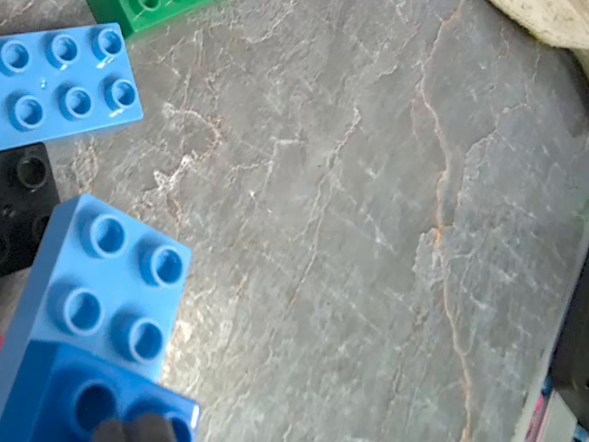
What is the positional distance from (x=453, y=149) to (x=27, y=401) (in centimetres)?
26.7

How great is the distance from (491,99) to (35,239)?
278mm

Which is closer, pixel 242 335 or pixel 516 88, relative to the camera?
pixel 242 335

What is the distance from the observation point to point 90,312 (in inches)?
4.49

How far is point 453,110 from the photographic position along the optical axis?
1.082 ft

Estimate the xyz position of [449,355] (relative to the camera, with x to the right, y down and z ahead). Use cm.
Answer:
(6.2, 5.3, 29.9)

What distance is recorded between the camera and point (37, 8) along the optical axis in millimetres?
175

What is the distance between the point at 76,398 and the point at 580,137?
15.05 inches

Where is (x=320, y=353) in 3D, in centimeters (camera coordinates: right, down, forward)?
(0.7, 4.7, 24.6)

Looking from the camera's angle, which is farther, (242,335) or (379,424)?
(379,424)

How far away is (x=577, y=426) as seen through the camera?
1.184ft

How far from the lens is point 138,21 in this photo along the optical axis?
182 mm

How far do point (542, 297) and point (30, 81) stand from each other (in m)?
0.291

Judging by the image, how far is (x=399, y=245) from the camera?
0.286 m

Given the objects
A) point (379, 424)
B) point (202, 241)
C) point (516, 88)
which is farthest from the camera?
point (516, 88)

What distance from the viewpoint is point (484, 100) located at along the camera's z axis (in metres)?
0.349

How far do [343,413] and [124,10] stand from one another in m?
0.167

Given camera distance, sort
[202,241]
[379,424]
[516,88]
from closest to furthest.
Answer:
[202,241] → [379,424] → [516,88]

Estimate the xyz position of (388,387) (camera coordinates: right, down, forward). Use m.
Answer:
(0.033, 0.061, 0.270)

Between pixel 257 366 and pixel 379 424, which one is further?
pixel 379 424

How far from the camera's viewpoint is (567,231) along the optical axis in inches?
15.13

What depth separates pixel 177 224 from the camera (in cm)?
20.7

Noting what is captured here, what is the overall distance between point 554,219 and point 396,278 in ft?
0.447
